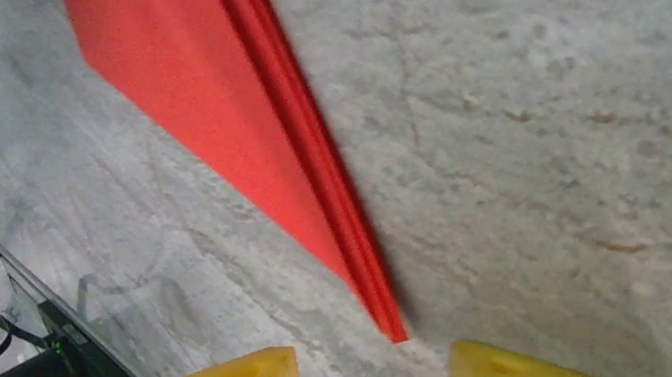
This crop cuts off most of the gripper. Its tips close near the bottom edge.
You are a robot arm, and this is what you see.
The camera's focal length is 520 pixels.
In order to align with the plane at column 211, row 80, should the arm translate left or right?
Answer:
That's left.
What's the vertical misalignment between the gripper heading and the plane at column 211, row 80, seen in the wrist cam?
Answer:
That's 4.1 cm up, gripper frame.
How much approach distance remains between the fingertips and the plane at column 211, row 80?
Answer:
Approximately 4.6 cm.
